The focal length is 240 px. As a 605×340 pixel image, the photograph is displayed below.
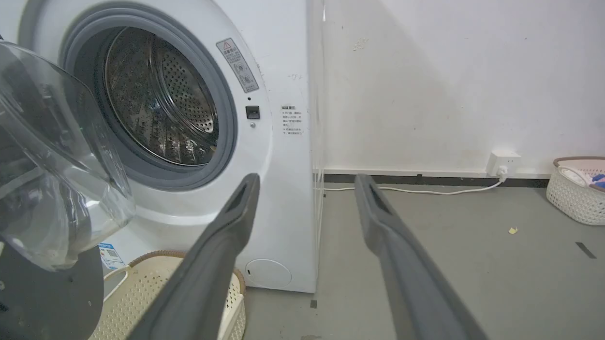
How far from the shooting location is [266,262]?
0.550 m

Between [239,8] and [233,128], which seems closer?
[239,8]

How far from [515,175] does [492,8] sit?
0.636 m

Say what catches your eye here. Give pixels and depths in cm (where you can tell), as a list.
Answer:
- socket (503, 162): 89.0 cm
- steel drum (157, 101)
- bulging clear glass bowl (46, 178)

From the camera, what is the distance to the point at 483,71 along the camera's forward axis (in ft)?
2.544

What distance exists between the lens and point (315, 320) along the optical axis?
0.563m

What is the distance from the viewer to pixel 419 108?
2.810 ft

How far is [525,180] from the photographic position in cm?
93.7

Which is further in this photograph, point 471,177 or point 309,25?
point 471,177

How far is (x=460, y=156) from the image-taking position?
923 millimetres

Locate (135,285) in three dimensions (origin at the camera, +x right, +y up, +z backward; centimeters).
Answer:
(-39.6, -27.3, -54.4)

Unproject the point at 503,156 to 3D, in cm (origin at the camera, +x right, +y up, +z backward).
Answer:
(77.1, 5.1, -88.2)

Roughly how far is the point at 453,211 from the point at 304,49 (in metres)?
0.841

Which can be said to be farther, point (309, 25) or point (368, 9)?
point (368, 9)

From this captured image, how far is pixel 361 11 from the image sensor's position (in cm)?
74.9

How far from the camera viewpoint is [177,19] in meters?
0.337

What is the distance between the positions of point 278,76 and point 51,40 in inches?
16.26
